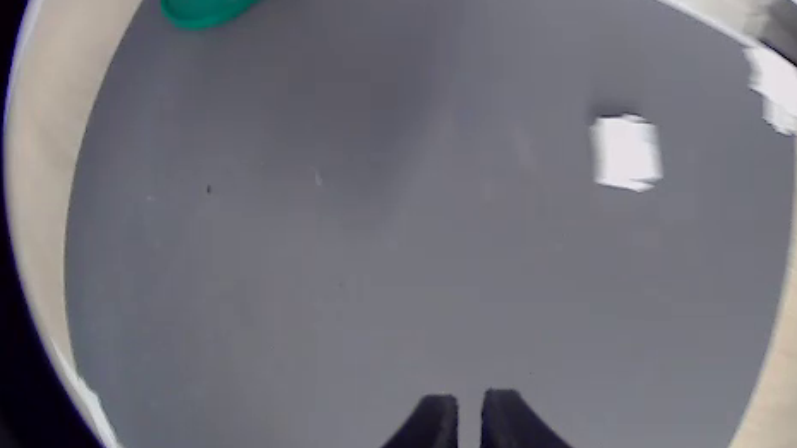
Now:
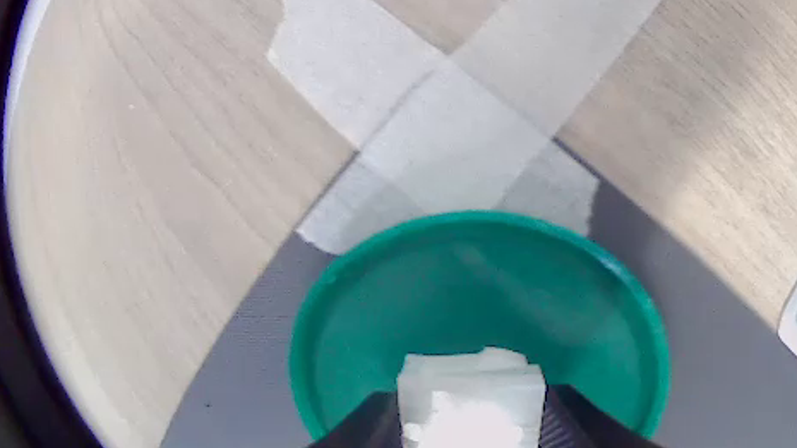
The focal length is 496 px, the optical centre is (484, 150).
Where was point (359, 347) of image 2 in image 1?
out of view
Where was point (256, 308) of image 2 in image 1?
out of view
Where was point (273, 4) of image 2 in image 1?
out of view
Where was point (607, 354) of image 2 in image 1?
out of view
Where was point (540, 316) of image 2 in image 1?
out of view
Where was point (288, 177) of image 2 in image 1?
out of view
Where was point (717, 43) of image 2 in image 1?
out of view
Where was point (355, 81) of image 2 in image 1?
out of view
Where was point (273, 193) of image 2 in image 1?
out of view
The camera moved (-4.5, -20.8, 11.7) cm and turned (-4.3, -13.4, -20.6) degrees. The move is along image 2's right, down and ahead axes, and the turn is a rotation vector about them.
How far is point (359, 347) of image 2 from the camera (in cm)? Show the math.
In image 1: out of view, so can't triangulate
Depth by eye ~ 9.7 cm
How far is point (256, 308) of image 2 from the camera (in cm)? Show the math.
In image 1: out of view, so can't triangulate
Depth by eye ~ 10.1 cm
